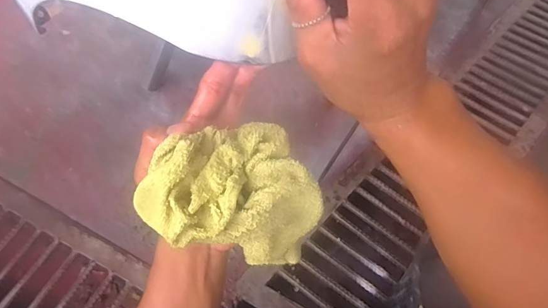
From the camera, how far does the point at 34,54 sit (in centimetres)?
116.0

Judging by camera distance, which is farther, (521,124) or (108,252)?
(521,124)

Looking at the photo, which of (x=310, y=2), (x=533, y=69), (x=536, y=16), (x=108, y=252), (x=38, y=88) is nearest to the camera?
(x=310, y=2)

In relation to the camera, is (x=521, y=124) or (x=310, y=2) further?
(x=521, y=124)

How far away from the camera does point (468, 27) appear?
141.0 centimetres

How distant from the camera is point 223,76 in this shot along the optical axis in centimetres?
31.1

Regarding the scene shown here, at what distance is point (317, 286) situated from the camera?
1.014 meters

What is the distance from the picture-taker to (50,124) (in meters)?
1.005

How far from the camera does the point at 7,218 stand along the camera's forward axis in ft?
2.867

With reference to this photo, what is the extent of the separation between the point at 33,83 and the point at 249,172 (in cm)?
106.8

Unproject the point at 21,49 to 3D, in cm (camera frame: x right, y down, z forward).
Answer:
(-76.9, -31.5, 117.5)

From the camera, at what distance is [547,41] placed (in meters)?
1.417

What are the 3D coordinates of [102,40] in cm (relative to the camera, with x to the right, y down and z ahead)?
(-52.3, -34.1, 119.8)

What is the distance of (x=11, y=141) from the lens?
3.169 ft

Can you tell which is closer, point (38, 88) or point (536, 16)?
point (38, 88)

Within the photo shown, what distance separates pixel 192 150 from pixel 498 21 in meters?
1.523

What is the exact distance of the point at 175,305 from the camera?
31.1cm

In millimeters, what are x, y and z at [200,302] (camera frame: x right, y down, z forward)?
(-62, 124, 320)

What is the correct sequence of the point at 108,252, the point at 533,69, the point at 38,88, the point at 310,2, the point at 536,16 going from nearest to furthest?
the point at 310,2
the point at 108,252
the point at 38,88
the point at 533,69
the point at 536,16

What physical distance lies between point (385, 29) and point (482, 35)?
52.12 inches

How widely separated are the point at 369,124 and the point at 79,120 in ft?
3.073

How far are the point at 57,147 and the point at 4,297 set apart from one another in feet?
1.227

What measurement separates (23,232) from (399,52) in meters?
0.930
